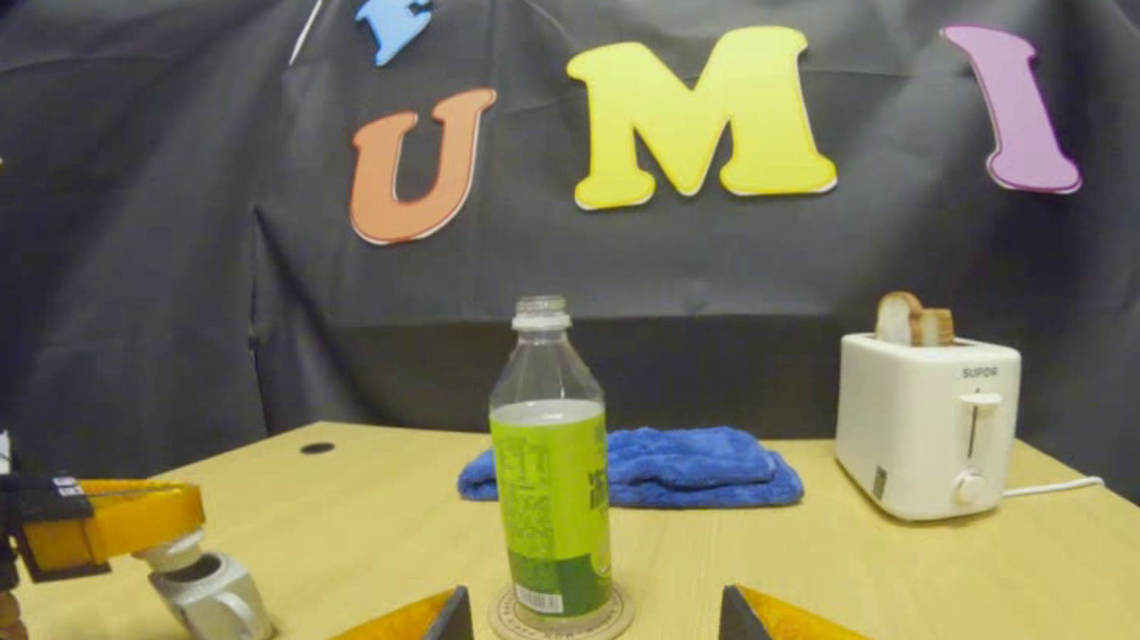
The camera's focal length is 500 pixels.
closer to camera (the bottle at [545, 406] vs the white toaster at [929, 393]): the bottle
the bottle at [545, 406] width estimate: 2 inches
distance from camera to the lid at [539, 312]: 10 inches
